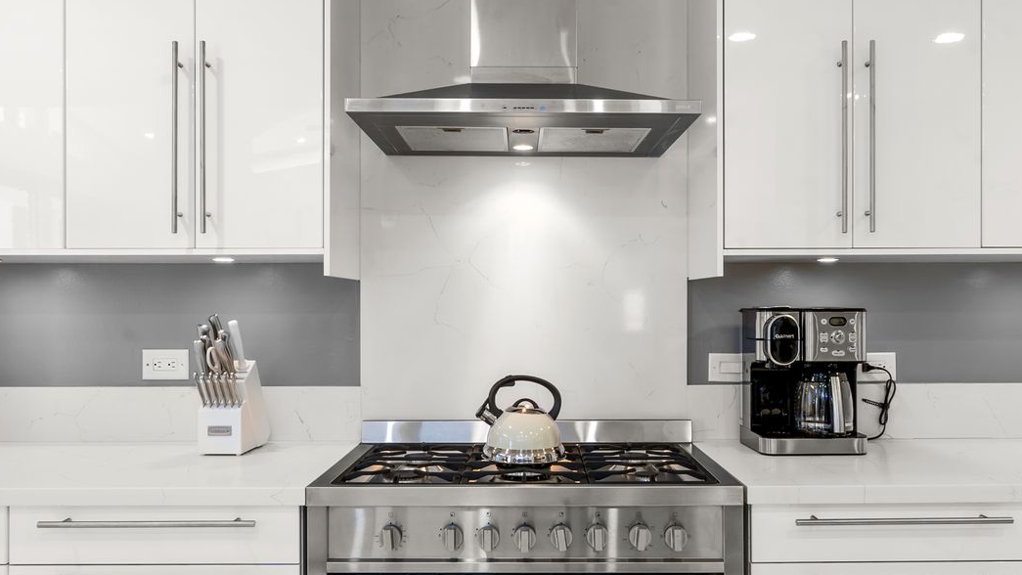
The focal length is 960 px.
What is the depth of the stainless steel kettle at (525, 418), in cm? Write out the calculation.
Edge pixels: (521, 374), (521, 464)
True size ≈ 21.8 cm
Size in pixels = 464 - 374 = 90 px
Distance = focal length · true size / size in pixels = 960 · 21.8 / 90 = 232.5 cm
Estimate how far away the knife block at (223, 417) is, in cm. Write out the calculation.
Edge pixels: (237, 363), (237, 455)
True size ≈ 23.4 cm
Size in pixels = 455 - 363 = 92 px
Distance = focal length · true size / size in pixels = 960 · 23.4 / 92 = 244.2 cm
